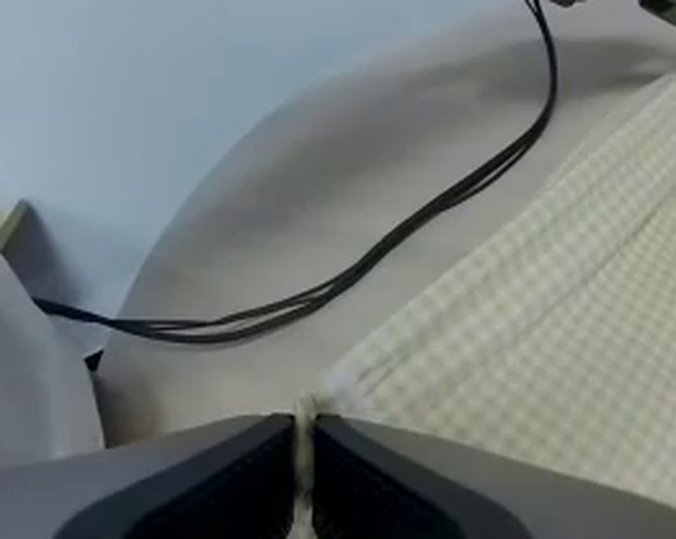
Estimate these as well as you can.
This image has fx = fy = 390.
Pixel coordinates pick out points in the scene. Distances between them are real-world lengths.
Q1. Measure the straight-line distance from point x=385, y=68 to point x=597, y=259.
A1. About 0.387 meters

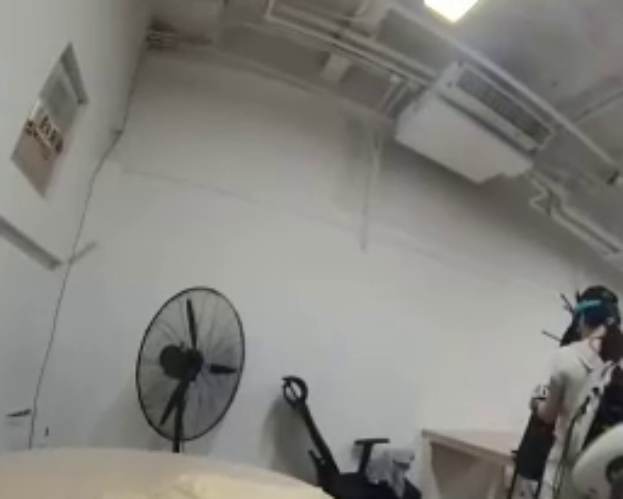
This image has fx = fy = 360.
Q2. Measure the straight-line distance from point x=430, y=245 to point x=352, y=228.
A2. About 0.674 meters

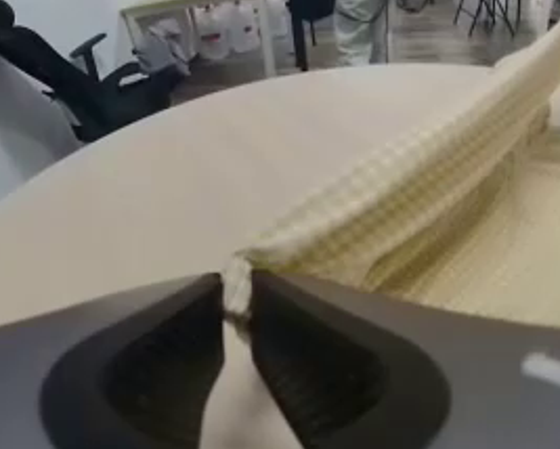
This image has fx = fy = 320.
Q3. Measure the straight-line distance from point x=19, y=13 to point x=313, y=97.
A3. About 1.498 meters

